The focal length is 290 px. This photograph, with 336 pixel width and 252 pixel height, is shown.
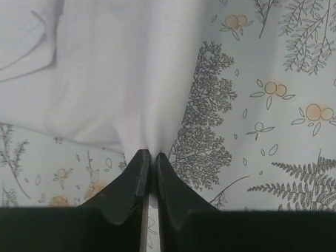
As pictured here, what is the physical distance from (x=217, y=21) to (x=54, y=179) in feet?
0.621

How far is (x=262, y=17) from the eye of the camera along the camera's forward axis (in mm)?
228

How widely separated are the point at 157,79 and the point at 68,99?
4.79 inches

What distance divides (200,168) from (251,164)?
39 mm

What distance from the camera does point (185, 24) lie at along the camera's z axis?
149 millimetres

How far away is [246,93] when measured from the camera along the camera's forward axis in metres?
0.230

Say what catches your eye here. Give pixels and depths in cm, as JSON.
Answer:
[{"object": "white t-shirt", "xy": [108, 39], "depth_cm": 23.9}]

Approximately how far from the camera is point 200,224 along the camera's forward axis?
4.1 cm

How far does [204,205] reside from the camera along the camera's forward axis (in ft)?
0.278

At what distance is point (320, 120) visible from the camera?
22.4cm

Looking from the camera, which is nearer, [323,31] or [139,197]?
[139,197]

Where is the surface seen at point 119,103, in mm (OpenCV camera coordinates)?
(-39, -18, 233)

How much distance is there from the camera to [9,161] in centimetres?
25.2

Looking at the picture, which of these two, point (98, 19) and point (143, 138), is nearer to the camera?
point (143, 138)

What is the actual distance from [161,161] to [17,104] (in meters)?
0.185

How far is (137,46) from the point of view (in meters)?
0.233

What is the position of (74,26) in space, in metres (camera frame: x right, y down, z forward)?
(-0.080, -0.086, 0.245)
